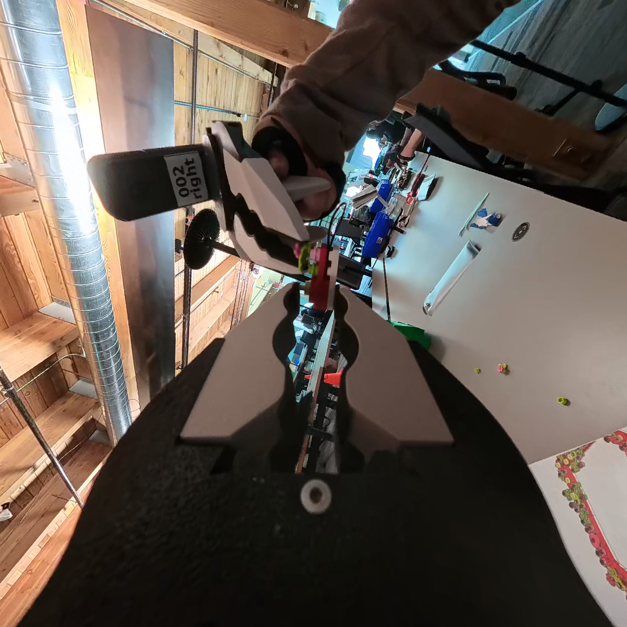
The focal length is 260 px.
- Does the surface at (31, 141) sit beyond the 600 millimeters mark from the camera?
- yes
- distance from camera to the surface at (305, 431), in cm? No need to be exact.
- ~85 centimeters
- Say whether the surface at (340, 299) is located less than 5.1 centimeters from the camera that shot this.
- no
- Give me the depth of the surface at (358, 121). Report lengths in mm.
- ~239 millimeters
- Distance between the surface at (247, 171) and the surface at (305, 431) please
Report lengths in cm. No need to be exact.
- ~84 centimeters
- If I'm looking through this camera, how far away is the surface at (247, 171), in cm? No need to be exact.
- ~15 centimeters
